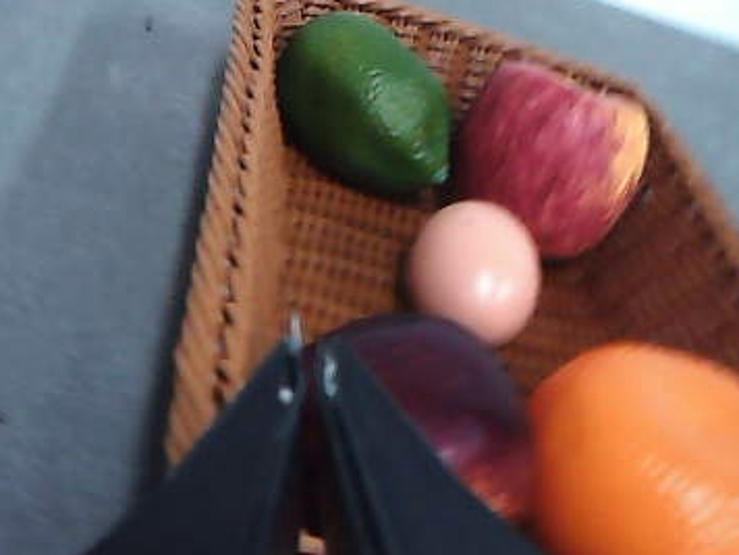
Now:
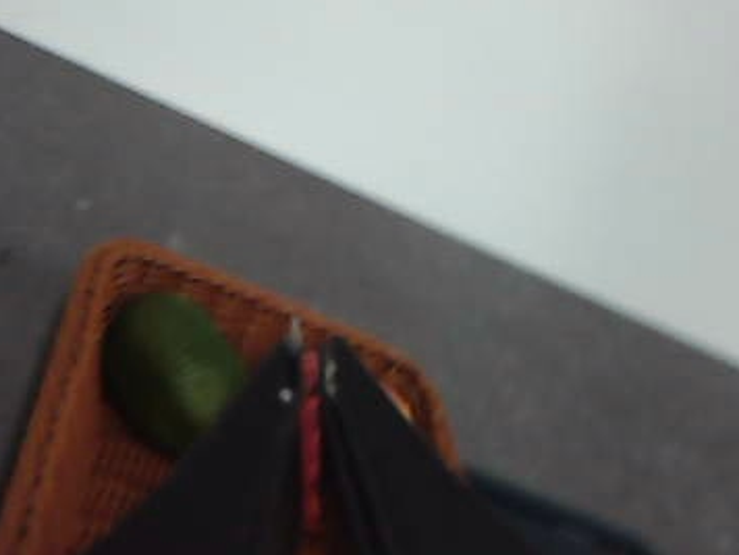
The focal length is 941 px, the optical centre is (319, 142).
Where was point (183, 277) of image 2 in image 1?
[351, 3]
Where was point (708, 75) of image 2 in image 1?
out of view
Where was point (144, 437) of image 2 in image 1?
[336, 168]
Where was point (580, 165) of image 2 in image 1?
out of view
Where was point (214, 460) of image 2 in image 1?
on the gripper
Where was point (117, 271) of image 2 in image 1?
out of view
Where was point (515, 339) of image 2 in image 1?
[709, 97]
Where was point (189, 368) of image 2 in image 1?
[379, 81]
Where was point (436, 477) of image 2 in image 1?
on the gripper
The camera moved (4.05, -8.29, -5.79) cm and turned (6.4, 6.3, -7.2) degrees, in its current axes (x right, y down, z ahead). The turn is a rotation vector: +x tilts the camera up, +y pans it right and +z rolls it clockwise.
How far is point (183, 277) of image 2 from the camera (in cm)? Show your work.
In image 1: (351, 3)
Lens distortion: small
Corrected for the turn = (351, 3) rotated by (-6.4, -6.3, 7.2) degrees = (258, 107)
Parallax in y = 107 - 277 = -170 px
Pixels from centre = 107 - 142 = -35 px
Depth = (focal length × move down - pixels from centre × move ahead) / parallax = (941 × (-8.29) - (-35) × (-5.79)) / (-170) = (-7800.89 - 202.65) / (-170) = -8003.54 / (-170) = 47.1 cm
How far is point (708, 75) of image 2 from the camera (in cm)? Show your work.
In image 1: out of view, so can't triangulate
Estimated depth ≈ 79.2 cm
